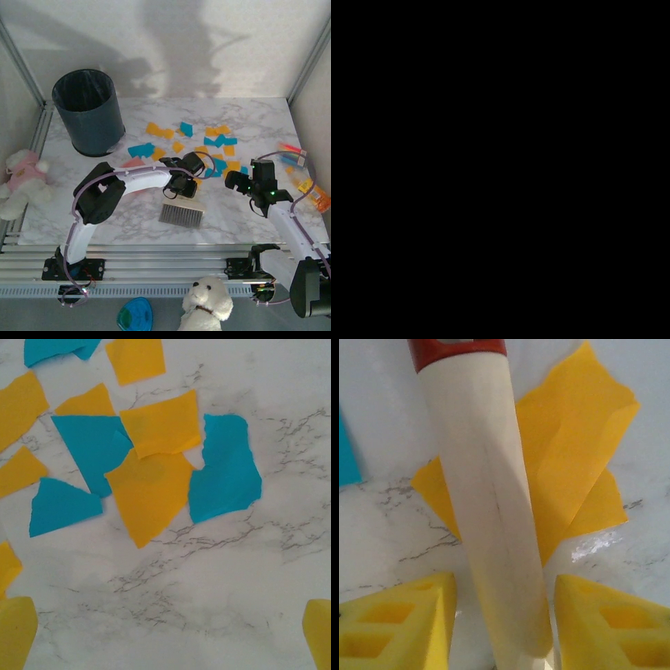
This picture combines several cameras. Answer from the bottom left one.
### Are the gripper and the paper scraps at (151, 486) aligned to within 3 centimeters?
yes

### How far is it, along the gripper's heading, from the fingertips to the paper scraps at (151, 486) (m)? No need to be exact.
around 0.11 meters

